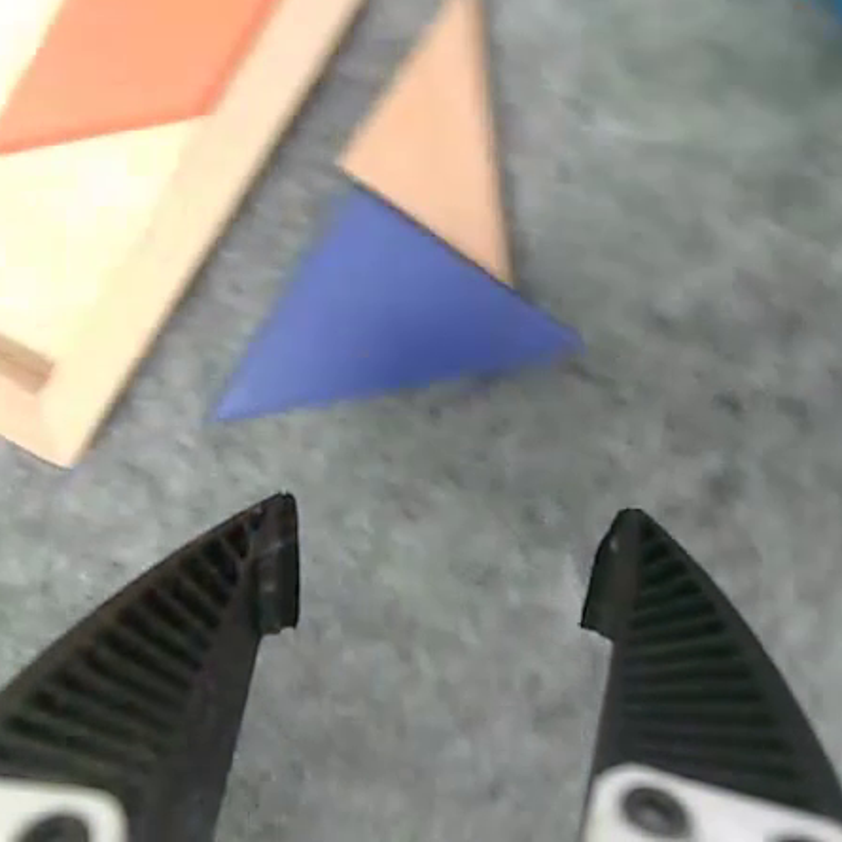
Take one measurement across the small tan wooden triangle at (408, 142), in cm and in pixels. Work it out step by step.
Actual size ≈ 2.4 cm
Opposite edges: (345, 150), (496, 132)
Apparent size = √((496 - 345)² + (150 - 132)²) = 152 px
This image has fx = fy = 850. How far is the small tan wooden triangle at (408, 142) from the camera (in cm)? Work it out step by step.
Depth = focal length × actual size / apparent size = 850 × 2.4 / 152 = 13.4 cm
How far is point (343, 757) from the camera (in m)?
0.17
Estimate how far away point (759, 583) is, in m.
0.17
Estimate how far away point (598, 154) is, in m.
0.15
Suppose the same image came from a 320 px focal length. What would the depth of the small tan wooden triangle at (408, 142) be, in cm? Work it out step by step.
Depth = focal length × actual size / apparent size = 320 × 2.4 / 152 = 5.1 cm
